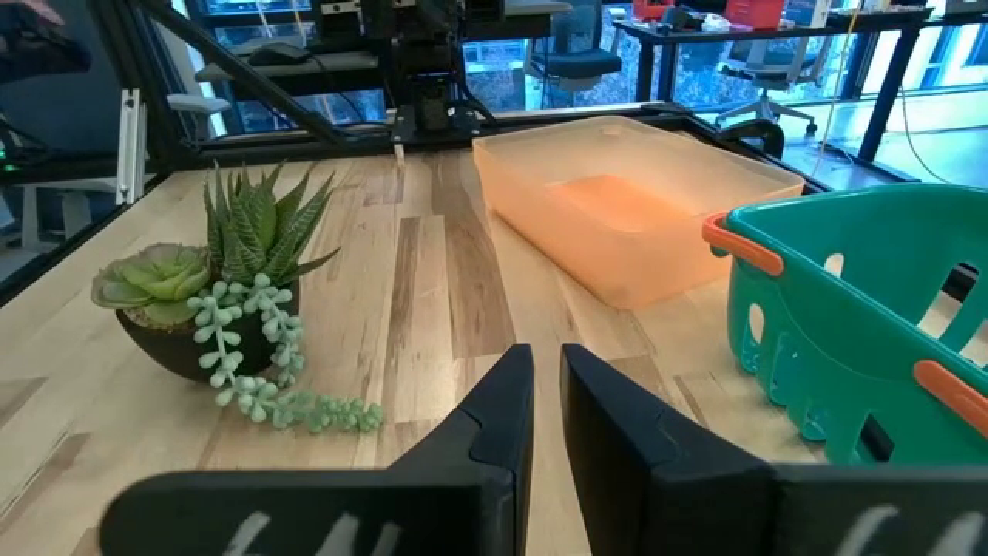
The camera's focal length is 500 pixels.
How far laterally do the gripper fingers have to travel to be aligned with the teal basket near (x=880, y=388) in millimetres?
133 to the right
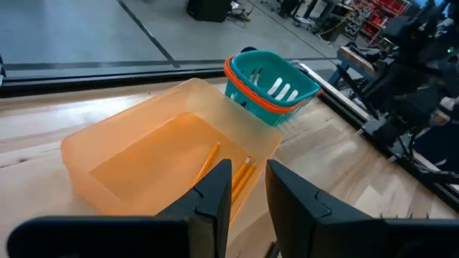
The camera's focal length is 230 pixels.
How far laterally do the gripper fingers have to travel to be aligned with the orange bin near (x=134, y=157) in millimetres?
146 to the left
